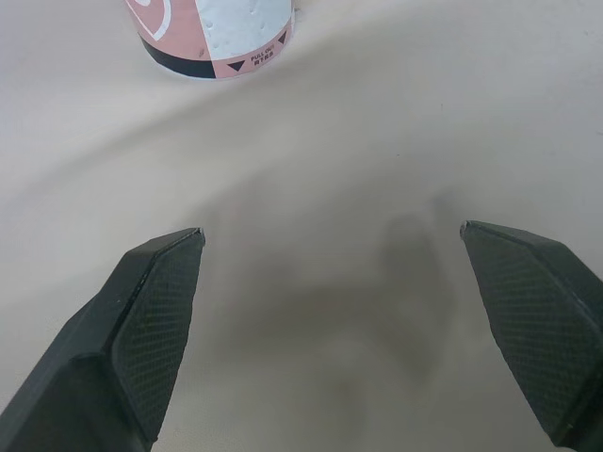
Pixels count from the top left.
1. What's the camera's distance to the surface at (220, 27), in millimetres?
128
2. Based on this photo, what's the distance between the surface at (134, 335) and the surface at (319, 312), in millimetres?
58
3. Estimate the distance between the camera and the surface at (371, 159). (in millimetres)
135
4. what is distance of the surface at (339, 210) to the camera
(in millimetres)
126
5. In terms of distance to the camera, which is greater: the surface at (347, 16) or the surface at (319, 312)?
surface at (347, 16)
